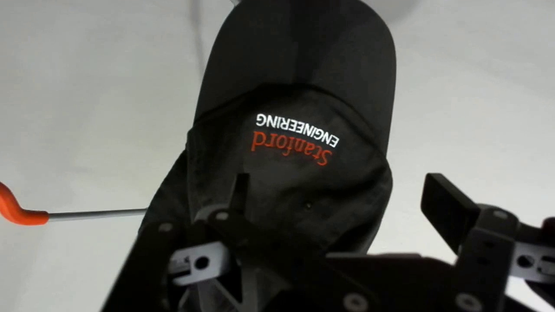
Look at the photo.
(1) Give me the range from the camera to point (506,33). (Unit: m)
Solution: approx. 0.73 m
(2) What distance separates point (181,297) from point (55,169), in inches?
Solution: approx. 27 in
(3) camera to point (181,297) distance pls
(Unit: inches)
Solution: approx. 4 in
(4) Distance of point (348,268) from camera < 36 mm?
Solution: no
